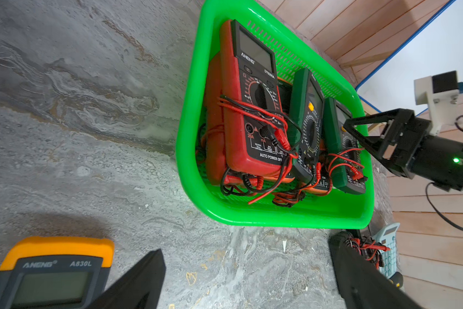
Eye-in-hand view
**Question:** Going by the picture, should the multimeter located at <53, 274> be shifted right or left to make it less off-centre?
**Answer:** right

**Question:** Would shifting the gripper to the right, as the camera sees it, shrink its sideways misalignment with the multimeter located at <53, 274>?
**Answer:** no

